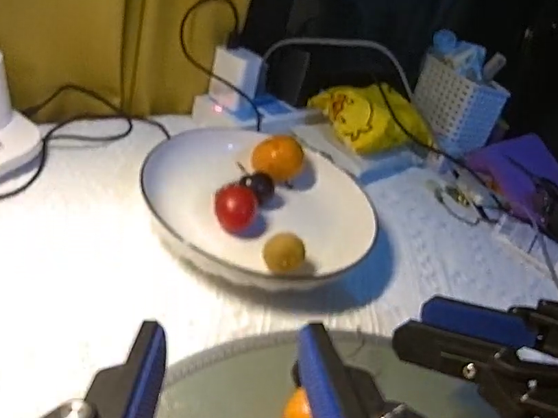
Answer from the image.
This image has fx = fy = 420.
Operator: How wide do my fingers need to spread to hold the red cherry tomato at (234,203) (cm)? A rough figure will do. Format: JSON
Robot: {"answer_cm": 3}
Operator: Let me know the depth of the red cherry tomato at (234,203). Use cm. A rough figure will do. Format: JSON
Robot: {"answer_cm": 28}
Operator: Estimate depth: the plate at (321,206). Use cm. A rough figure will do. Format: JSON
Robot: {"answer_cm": 35}
